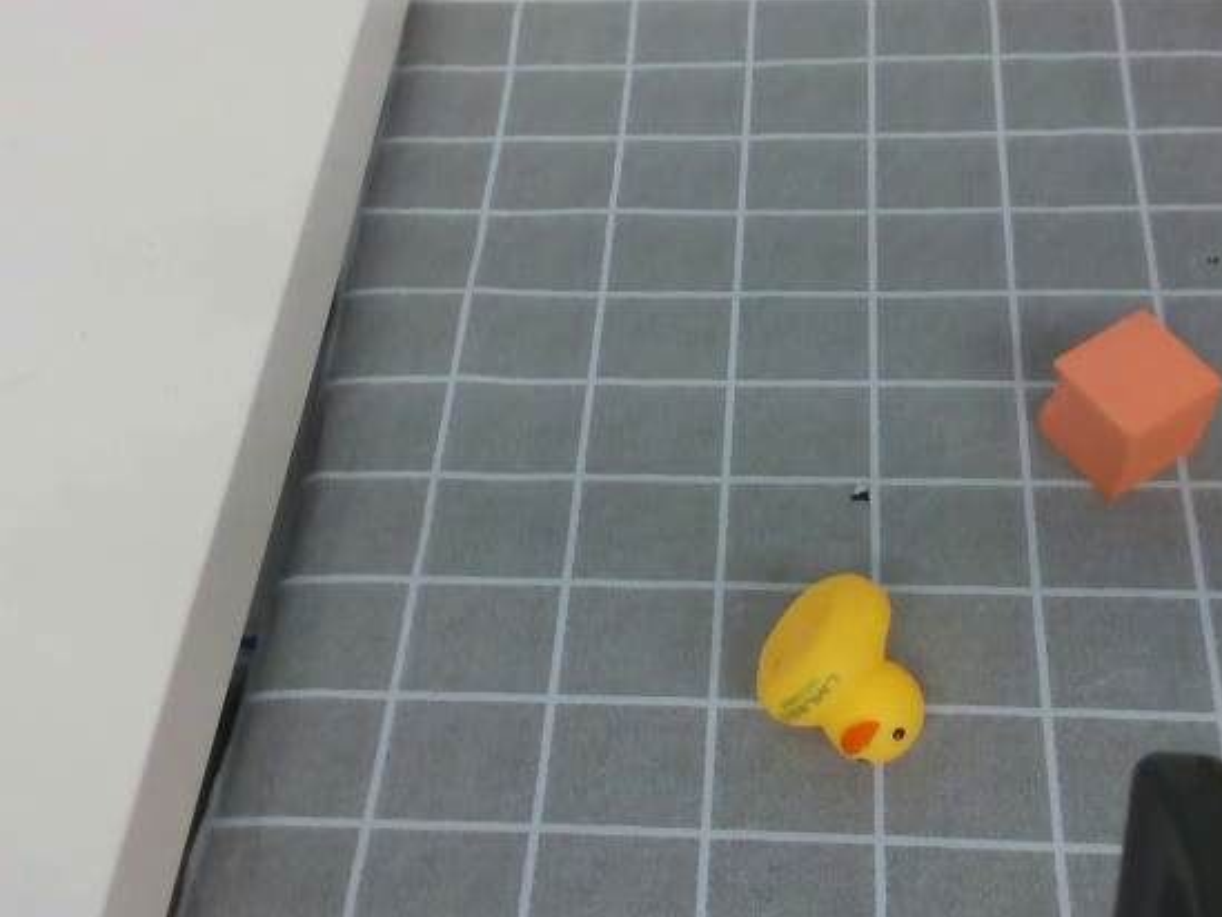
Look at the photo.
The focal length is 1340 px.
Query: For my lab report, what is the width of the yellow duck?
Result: Maybe 4.7 cm.
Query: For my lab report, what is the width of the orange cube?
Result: Maybe 4.9 cm.
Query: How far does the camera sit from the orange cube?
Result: Around 41.0 cm.
